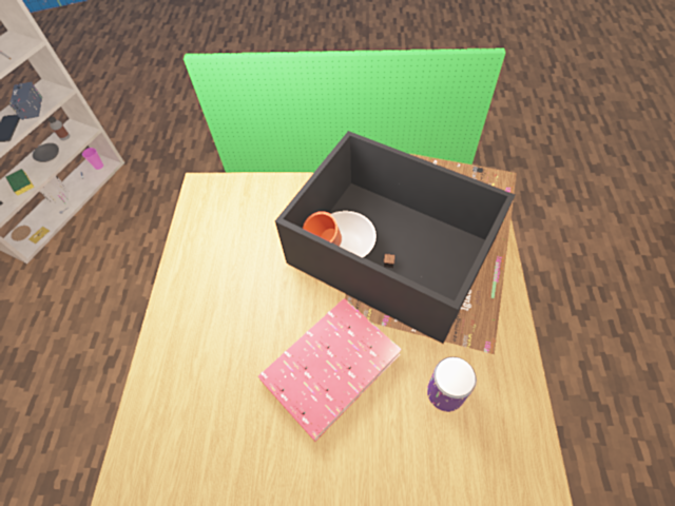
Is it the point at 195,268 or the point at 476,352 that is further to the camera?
the point at 195,268

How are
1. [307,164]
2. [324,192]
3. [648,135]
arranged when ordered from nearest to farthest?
[324,192]
[307,164]
[648,135]

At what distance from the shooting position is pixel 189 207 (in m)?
1.161

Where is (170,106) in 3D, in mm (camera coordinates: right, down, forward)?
(-943, -824, 2522)

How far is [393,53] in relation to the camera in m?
1.207

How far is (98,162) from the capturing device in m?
2.231

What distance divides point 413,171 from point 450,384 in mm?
476

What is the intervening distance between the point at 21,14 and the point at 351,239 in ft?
5.148

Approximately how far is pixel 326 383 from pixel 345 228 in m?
0.382

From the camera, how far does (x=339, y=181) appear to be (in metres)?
1.097

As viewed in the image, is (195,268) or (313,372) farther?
(195,268)

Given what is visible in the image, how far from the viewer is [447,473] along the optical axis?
0.804 m

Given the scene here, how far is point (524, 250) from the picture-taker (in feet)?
6.293

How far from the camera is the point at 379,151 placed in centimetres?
102.4

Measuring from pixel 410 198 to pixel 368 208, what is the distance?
0.109 meters

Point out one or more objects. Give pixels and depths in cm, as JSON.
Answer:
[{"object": "book", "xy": [329, 368], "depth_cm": 88.5}, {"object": "can", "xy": [450, 384], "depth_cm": 78.0}, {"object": "cup", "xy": [324, 227], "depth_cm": 102.6}]

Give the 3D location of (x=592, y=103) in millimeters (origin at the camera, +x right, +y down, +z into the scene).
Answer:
(1359, -797, 2386)

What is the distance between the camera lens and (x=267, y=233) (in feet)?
3.627
